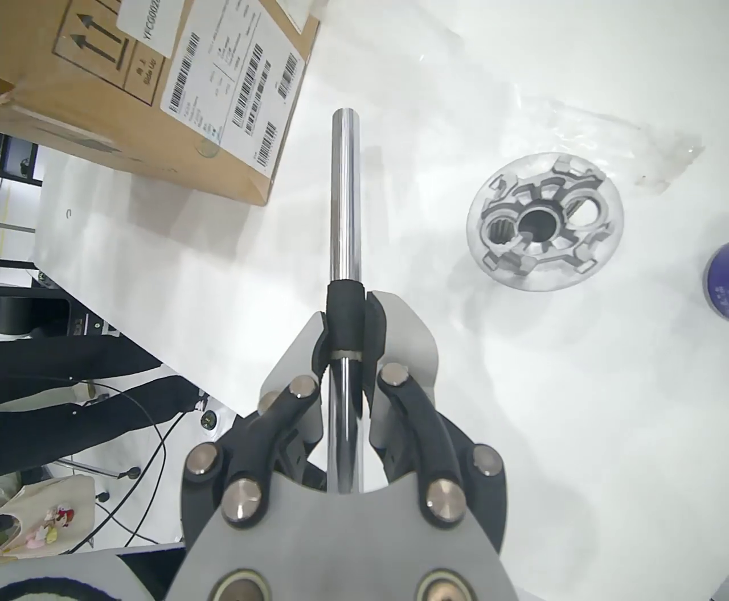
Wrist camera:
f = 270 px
the nearby cast disc at (544, 222) or the steel rod at (345, 194) farther away: The steel rod.
point (443, 8) depth beyond point (537, 17): 2 cm.
distance from camera to point (621, 422): 14 cm.
viewer distance to point (200, 198): 28 cm.
